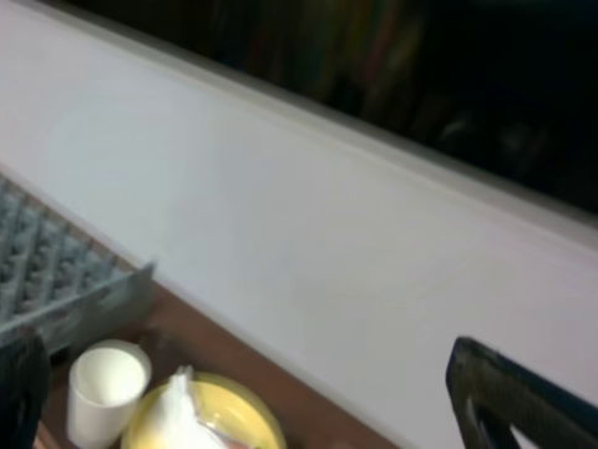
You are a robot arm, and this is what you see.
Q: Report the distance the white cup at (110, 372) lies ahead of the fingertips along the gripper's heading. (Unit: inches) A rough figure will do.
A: 10 in along the approach axis.
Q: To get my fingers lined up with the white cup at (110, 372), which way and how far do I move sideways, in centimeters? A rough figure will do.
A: 14 cm left.
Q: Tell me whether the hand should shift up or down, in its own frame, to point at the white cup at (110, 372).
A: You'd move down.
